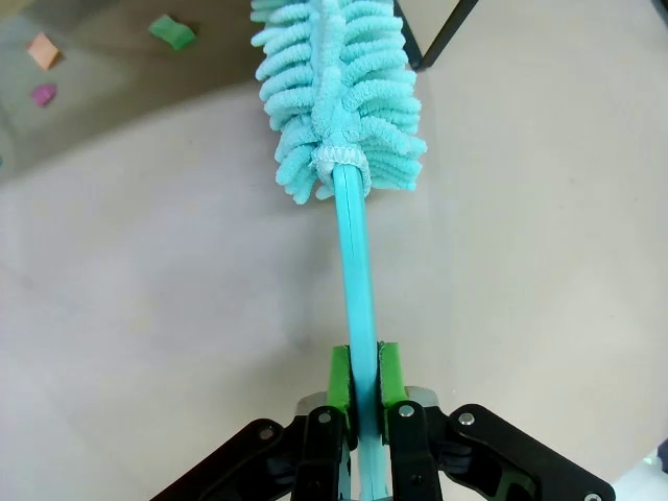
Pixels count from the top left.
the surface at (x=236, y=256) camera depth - 21.9 cm
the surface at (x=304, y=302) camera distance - 22.4 cm
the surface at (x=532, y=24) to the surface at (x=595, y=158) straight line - 12.9 cm
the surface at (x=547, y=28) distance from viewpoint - 25.6 cm
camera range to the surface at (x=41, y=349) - 19.8 cm
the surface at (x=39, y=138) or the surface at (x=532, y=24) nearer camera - the surface at (x=39, y=138)
